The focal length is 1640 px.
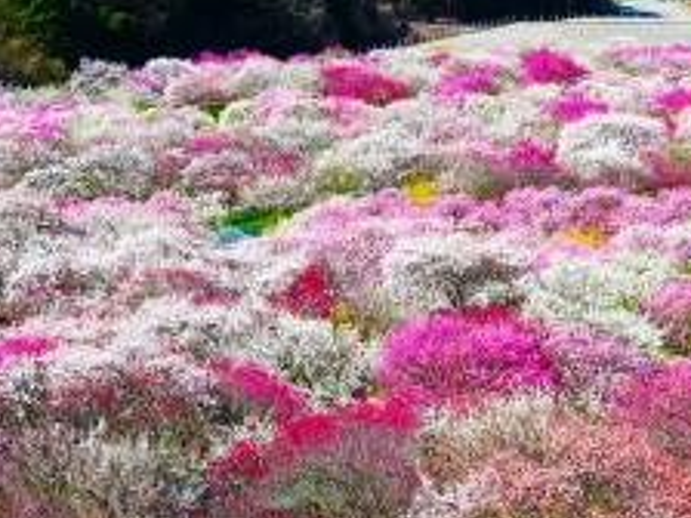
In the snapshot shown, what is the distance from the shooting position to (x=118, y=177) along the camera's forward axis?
43375 millimetres

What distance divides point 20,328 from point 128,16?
143 feet

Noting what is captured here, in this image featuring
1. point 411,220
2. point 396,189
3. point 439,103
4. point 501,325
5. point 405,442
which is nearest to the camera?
point 405,442

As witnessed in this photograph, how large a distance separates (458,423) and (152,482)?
4.05 m

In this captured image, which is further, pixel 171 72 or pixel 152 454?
pixel 171 72

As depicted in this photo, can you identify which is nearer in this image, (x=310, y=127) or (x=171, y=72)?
(x=310, y=127)

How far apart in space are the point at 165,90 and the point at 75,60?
8.67 meters

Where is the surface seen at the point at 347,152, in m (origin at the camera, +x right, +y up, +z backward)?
(0.04, 2.95, -45.43)

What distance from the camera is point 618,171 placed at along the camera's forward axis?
139ft

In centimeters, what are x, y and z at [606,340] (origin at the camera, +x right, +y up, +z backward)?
(407, -126, -2599)

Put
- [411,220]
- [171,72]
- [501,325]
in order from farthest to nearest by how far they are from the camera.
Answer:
[171,72], [411,220], [501,325]

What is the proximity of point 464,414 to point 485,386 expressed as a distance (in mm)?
1900

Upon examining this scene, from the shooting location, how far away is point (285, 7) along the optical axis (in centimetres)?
7857

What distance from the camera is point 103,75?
60.7 metres

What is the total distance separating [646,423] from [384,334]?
720 centimetres

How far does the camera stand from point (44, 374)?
23612 millimetres

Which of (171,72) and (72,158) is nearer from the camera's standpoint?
(72,158)

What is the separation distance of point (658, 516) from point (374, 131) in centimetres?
2896

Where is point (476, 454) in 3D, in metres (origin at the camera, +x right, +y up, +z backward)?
(1.62, -2.41, -20.61)

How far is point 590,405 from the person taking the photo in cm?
2369

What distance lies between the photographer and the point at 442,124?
47992 mm

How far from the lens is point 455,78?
2334 inches

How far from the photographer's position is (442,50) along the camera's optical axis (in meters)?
71.2
